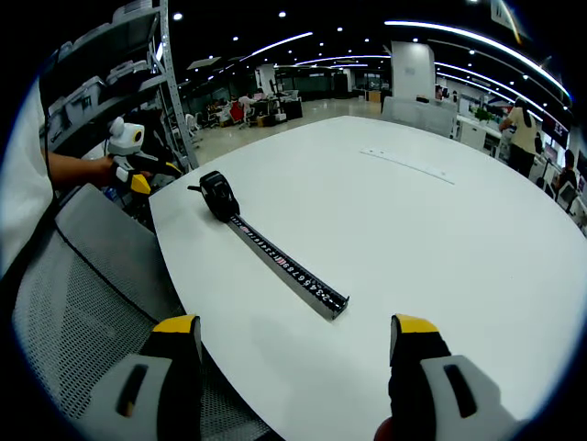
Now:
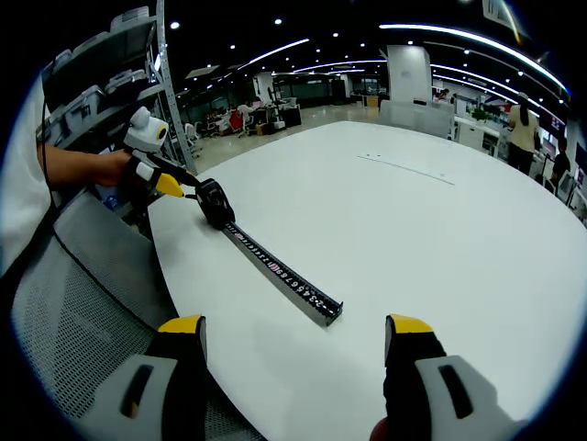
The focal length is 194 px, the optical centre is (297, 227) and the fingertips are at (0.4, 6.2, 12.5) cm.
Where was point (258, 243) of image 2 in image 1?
[263, 237]
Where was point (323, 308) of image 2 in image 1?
[329, 302]
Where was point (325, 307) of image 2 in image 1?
[332, 300]
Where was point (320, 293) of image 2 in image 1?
[326, 287]
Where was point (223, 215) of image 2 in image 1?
[228, 208]
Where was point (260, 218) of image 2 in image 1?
[266, 211]
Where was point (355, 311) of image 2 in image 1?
[361, 306]
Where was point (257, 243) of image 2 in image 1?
[262, 236]
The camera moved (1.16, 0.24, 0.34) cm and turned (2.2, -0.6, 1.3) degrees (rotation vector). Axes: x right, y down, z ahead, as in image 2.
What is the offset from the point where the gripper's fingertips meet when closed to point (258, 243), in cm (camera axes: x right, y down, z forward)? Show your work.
Match in image 1: (263, 237)
Lens distortion: small
Corrected for the turn = (263, 237) rotated by (-2.2, 0.6, -1.3) degrees = (265, 245)
Disparity in x = 265 - 258 = 7 px, too small to triangulate
Estimated depth ≈ 29.2 cm
Right of the camera = (x - centre x) × depth / focal length = (258 - 297) × 29.2 / 194 = -5.9 cm
Down from the camera = (y - centre y) × depth / focal length = (243 - 227) × 29.2 / 194 = 2.4 cm
Offset = (right, down, depth) - fingertips = (-5.9, 2.4, 29.2) - (0.4, 6.2, 12.5) = (-6.3, -3.8, 16.7) cm
Between the fingers? no
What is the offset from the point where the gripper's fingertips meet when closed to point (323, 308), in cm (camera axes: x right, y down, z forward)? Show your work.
Match in image 1: (329, 302)
Lens distortion: too large to triangulate
Estimated depth ≈ 19.2 cm
Right of the camera ≈ 2.8 cm
Down from the camera ≈ 8.6 cm
Offset = (right, down, depth) - fingertips = (2.8, 8.6, 19.2) - (0.4, 6.2, 12.5) = (2.4, 2.4, 6.7) cm
Between the fingers? no
